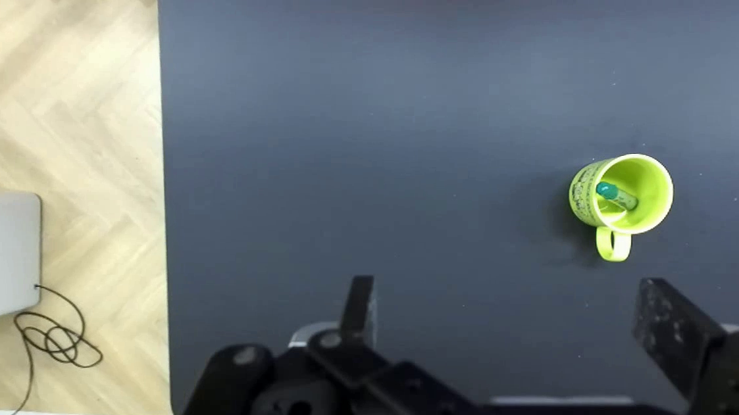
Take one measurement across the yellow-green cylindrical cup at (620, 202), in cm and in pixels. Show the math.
Actual span ≈ 10.2 cm
Endpoints: (587, 223), (668, 173)
Apparent span = √((668 − 587)² + (223 − 173)²) = 95 px
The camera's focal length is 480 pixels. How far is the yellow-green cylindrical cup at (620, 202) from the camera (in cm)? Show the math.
Distance from the camera = focal length × actual span ÷ apparent span = 480 × 10.2 ÷ 95 = 51.5 cm
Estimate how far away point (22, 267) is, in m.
1.353
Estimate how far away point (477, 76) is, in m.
0.609
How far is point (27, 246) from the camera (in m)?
1.361
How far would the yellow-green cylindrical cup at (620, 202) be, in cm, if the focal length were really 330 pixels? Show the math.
Distance from the camera = focal length × actual span ÷ apparent span = 330 × 10.2 ÷ 95 = 35.4 cm
